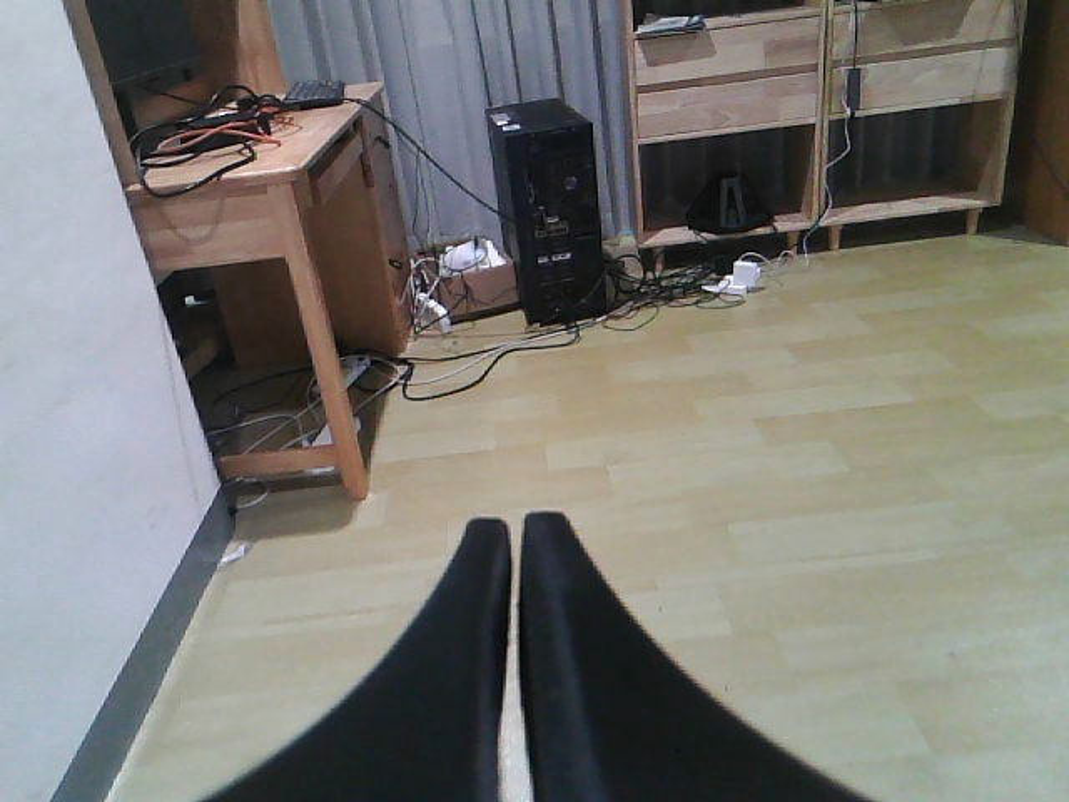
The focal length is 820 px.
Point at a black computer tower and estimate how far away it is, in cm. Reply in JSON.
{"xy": [540, 137], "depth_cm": 228.5}
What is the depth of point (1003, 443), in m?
1.718
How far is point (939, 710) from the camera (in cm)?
116.0
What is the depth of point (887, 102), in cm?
256.4
